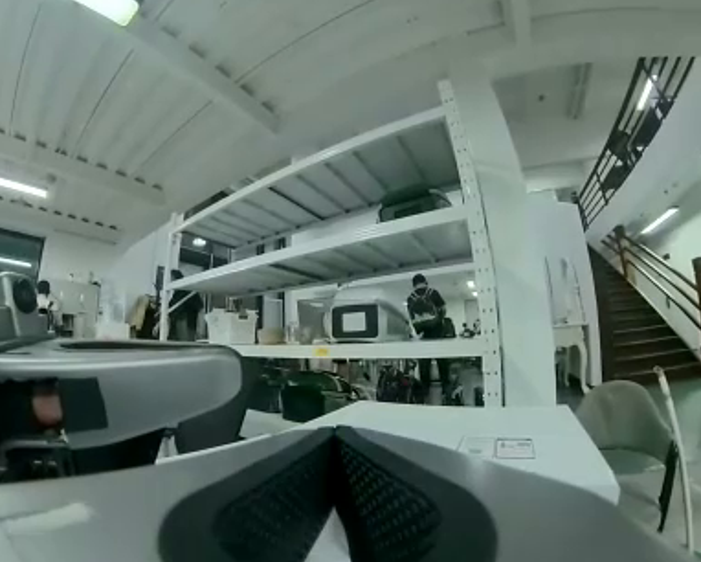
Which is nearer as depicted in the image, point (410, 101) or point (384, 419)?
point (384, 419)

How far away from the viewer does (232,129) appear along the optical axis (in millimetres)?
2205

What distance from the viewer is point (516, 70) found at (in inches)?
53.59

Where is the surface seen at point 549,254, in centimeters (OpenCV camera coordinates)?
(239.7, -33.5, 294.6)

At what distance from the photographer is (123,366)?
8.1cm

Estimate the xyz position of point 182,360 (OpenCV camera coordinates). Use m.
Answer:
(-0.067, 0.032, 0.098)

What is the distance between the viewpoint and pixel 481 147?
1.248m

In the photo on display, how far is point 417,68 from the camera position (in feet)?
5.147

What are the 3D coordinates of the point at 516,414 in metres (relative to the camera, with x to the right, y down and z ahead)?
(0.281, 0.222, 0.401)

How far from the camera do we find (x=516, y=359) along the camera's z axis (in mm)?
1019

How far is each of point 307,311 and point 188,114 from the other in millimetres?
1997

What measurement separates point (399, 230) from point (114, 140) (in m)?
2.867

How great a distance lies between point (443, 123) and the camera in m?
0.975

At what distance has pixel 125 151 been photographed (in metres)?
2.175

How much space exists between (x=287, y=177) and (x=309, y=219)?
0.549 metres

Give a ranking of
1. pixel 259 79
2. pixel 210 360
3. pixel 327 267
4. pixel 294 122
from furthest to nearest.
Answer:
pixel 294 122 > pixel 259 79 > pixel 327 267 > pixel 210 360

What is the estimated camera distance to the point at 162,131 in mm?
2043

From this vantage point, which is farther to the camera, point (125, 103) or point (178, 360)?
point (125, 103)

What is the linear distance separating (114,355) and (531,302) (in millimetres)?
1266

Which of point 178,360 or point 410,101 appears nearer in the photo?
point 178,360

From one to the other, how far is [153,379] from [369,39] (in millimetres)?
2121

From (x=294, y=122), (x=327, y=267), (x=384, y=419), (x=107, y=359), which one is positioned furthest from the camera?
(x=294, y=122)

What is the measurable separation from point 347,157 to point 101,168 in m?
3.037
